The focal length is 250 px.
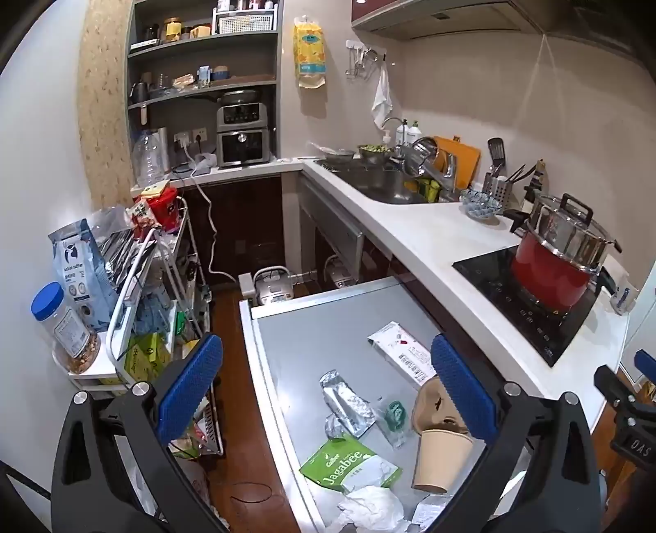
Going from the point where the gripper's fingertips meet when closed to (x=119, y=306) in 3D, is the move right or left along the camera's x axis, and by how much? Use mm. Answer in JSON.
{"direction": "left", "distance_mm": 415}

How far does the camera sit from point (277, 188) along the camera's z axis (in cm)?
131.1

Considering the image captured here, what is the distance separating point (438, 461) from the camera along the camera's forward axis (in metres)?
0.235

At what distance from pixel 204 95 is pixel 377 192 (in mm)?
1046

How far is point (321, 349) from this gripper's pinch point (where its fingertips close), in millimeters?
349

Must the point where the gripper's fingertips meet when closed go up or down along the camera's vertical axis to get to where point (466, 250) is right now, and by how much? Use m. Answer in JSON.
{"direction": "up", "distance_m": 0.076}

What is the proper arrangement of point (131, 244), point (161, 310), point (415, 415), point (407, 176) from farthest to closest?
1. point (407, 176)
2. point (161, 310)
3. point (131, 244)
4. point (415, 415)

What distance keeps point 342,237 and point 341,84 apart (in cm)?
87.4

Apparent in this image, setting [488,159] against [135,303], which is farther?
[488,159]

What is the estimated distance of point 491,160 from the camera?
2.667 ft

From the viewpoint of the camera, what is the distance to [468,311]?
37.6 cm

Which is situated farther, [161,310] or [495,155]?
[495,155]

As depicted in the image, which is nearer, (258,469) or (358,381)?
(358,381)

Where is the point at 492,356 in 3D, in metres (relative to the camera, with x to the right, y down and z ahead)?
(0.273, 0.145, 0.327)

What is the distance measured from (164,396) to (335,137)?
4.567 feet

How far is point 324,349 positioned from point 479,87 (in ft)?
3.843

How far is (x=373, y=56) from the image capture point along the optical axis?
0.990 metres

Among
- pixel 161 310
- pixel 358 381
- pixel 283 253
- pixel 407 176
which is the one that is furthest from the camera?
pixel 283 253

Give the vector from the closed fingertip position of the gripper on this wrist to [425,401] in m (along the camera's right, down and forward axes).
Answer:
(0.154, 0.171, 0.196)

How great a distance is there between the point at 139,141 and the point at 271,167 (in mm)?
711

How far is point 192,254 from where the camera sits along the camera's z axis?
1231mm

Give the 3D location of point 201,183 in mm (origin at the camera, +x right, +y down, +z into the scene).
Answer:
(-635, -430, 1126)

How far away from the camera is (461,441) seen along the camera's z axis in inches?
9.64

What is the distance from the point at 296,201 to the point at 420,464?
4.371 ft

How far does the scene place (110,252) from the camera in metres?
0.474

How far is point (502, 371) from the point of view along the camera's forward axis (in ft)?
0.999

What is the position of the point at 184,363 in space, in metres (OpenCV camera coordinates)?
(-0.053, 0.036, 0.078)
